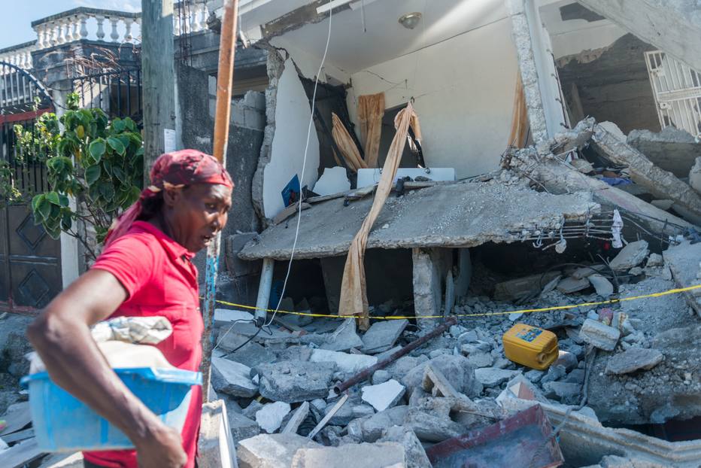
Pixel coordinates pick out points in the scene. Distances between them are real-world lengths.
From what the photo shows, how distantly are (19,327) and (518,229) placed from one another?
690 centimetres

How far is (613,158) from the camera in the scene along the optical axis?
6.20 metres

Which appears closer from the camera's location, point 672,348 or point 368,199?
point 672,348

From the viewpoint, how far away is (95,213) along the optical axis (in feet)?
20.4

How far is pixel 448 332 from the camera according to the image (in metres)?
5.59

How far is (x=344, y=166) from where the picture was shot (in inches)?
374

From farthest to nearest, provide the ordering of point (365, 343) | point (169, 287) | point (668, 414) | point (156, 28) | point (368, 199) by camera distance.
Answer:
point (368, 199) → point (365, 343) → point (156, 28) → point (668, 414) → point (169, 287)

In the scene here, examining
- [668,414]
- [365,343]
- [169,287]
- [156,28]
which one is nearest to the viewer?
[169,287]

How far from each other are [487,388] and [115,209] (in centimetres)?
428

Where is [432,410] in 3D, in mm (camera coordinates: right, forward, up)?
(523, 3383, -1121)

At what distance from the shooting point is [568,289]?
6.24 meters

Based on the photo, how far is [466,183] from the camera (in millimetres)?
6816

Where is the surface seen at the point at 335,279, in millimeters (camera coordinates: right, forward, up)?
(-208, 7543, -645)

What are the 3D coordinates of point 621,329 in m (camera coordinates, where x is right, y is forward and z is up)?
(2.08, 4.09, -0.74)

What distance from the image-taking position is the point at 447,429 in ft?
10.4

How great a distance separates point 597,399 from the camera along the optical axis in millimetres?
3613

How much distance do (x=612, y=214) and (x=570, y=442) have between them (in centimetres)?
304

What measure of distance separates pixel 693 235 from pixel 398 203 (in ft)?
10.8

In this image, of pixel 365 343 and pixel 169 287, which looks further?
pixel 365 343

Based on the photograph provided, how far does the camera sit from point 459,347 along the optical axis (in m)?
5.14

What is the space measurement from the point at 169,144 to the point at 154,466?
357cm

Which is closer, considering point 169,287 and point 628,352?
point 169,287

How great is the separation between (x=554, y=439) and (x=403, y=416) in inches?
40.9
